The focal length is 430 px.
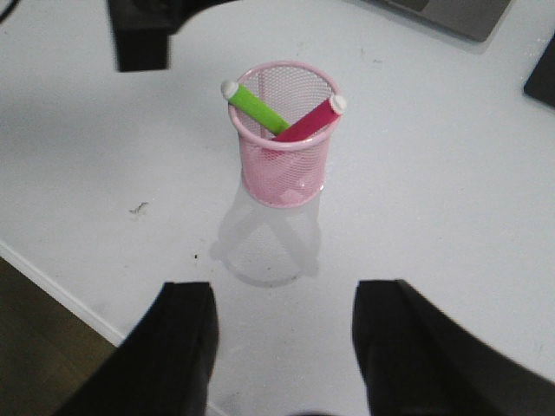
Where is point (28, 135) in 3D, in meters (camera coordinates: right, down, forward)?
(-0.255, -0.064, 0.445)

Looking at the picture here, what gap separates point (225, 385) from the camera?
0.325 metres

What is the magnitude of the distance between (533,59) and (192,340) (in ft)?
1.833

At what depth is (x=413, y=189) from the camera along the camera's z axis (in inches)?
16.30

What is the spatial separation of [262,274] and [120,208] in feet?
0.489

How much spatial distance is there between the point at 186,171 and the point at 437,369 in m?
0.367

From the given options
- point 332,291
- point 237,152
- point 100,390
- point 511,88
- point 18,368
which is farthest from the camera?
point 18,368

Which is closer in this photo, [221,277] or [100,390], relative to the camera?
[100,390]

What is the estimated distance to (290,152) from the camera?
0.327m

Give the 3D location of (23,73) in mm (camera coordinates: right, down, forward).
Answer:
(-285, -142, 489)

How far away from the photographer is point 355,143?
0.442m

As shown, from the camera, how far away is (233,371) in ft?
1.083

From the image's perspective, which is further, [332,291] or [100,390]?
[332,291]

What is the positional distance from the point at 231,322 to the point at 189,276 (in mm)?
54

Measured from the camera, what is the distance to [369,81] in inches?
19.15

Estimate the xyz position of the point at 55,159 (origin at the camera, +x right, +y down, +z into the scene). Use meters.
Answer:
(-0.219, -0.039, 0.430)

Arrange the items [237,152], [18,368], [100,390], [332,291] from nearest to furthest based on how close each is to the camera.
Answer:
[100,390], [332,291], [237,152], [18,368]

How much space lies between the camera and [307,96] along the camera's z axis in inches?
14.68

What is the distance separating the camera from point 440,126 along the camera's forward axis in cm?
45.4

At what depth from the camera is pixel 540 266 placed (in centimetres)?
37.5

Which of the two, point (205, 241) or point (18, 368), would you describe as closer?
point (205, 241)

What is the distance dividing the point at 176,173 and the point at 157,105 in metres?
0.094

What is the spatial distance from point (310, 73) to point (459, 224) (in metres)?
0.194
